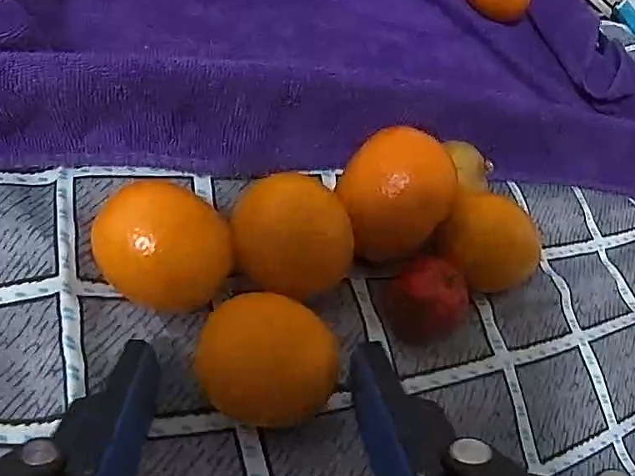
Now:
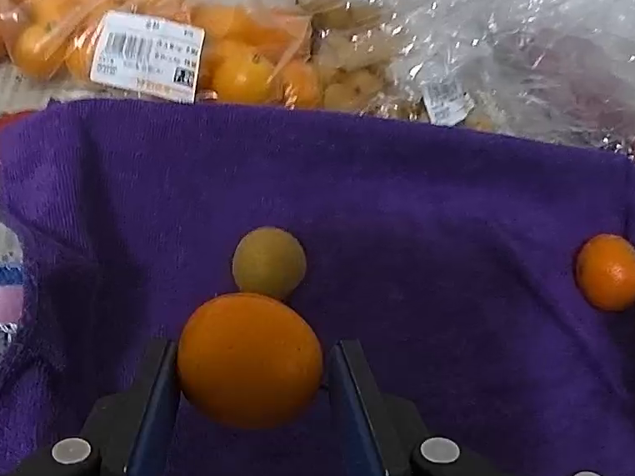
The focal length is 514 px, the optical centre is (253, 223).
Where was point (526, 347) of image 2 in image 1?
[413, 14]
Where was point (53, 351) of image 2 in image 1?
out of view
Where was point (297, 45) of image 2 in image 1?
out of view
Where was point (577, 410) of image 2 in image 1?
[471, 62]
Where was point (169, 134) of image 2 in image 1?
out of view
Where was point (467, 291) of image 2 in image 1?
out of view
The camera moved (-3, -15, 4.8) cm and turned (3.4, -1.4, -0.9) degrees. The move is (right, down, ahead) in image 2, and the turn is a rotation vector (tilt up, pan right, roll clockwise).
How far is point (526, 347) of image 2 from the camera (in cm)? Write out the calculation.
Same point in image 1: (413, 14)
Lens distortion: too large to triangulate
Depth ≈ 20.3 cm
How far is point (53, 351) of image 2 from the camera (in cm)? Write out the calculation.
Same point in image 1: out of view, so can't triangulate
Depth ≈ 13.2 cm
